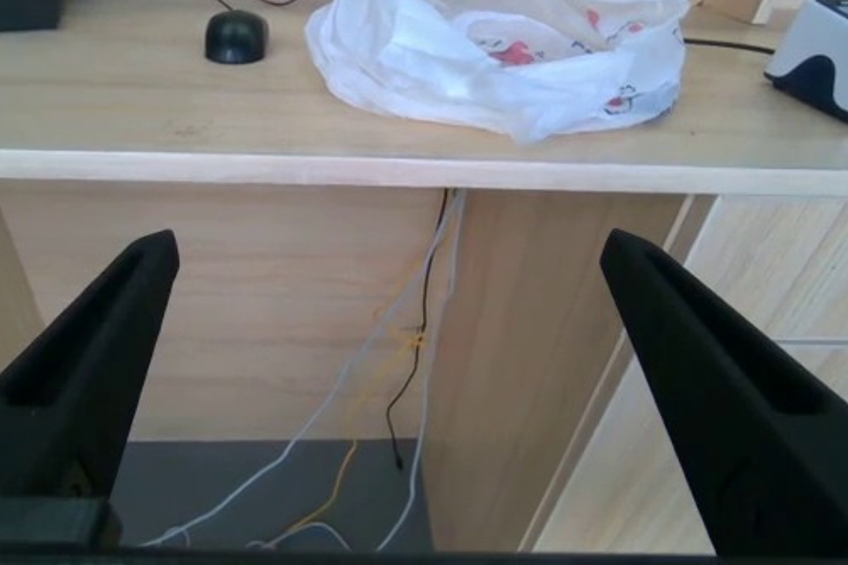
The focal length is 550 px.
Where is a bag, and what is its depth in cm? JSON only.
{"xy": [520, 46], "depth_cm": 47.5}
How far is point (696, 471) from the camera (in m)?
0.095
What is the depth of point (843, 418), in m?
0.078
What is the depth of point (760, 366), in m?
0.090
